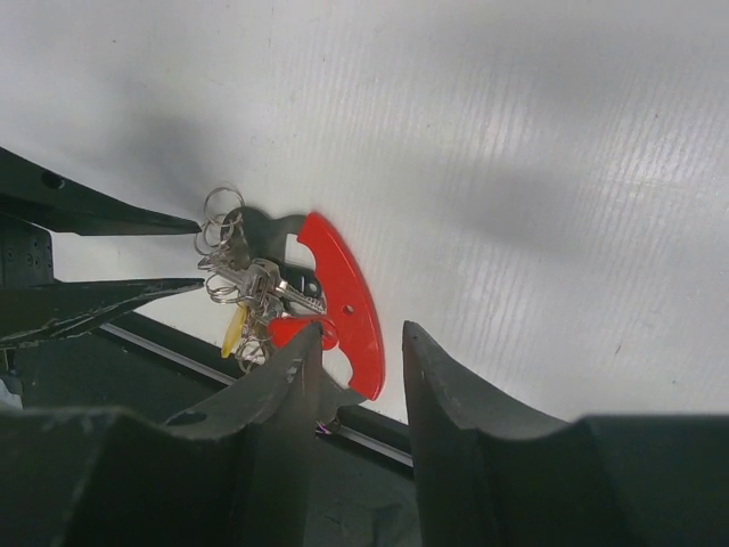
What depth does the camera see pixel column 22, row 144 at? -> Approximately 33.2 centimetres
which of pixel column 89, row 382 and pixel column 637, row 188 does the camera see from farther away -> Pixel column 89, row 382
Any idea how far pixel column 31, row 270 is from pixel column 232, row 19? -> Approximately 16.6 centimetres
What's the distance from my viewpoint to pixel column 232, row 19? -> Approximately 23.7 centimetres
please estimate depth for pixel column 623, row 211 -> Approximately 19.2 centimetres
Pixel column 31, row 270 is how far from the camera? -> Approximately 21.9 centimetres
